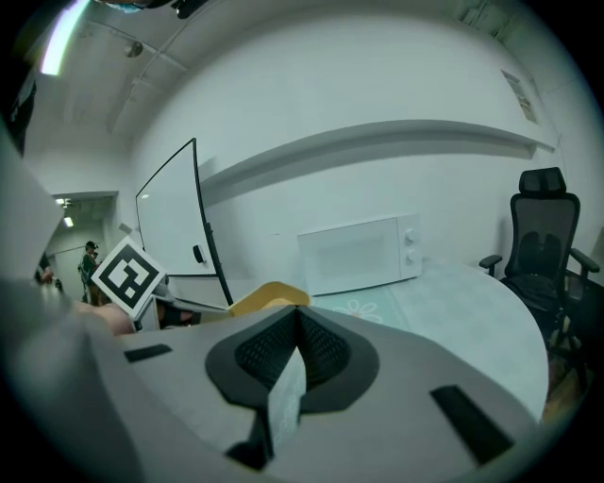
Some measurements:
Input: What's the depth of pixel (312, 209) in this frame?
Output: Estimated at 87.8 cm.
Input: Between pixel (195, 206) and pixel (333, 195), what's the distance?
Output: That's roughly 84.2 cm.
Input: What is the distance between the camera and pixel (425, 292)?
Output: 36.9 cm.
